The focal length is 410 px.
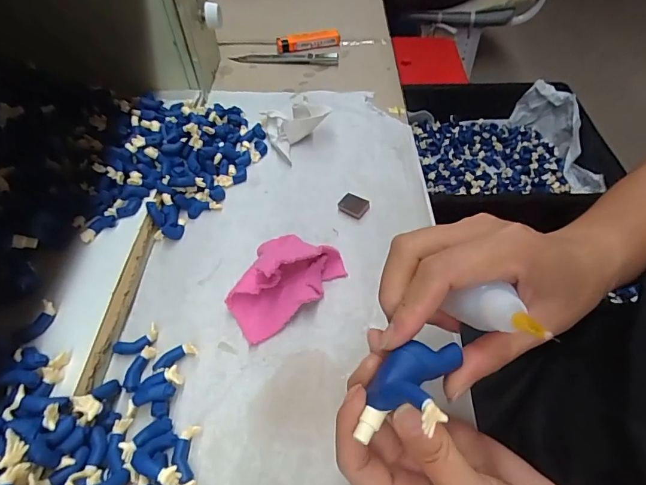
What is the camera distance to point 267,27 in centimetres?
75.2

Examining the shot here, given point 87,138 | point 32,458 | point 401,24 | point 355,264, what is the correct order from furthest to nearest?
point 401,24 > point 87,138 > point 355,264 > point 32,458

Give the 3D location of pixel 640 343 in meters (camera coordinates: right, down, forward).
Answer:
(0.166, 0.053, 0.208)

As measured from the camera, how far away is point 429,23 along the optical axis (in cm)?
113.0

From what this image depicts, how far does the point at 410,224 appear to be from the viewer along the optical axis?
1.107 feet

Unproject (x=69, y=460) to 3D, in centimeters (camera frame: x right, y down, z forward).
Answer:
(-13.3, 11.4, 20.9)

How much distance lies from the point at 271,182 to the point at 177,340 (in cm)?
16.4

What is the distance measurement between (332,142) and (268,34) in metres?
0.464

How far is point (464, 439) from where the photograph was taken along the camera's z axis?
204mm

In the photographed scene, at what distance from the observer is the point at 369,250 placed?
0.320 m

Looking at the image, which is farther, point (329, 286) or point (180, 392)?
point (329, 286)

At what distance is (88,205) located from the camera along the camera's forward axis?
0.322 m

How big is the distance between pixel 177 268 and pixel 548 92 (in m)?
0.726

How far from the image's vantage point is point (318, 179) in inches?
14.72

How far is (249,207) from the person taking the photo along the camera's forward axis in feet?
1.166

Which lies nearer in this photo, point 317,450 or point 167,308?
point 317,450

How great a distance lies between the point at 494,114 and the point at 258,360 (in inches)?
28.06

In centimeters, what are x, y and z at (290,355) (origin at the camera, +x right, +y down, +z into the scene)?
(-2.1, 7.4, 26.3)

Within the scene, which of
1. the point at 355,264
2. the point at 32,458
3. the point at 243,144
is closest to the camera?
the point at 32,458

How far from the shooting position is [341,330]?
0.905 feet

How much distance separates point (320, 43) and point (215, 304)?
38.3cm

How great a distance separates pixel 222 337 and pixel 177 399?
1.85 inches

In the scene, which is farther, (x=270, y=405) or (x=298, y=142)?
(x=298, y=142)
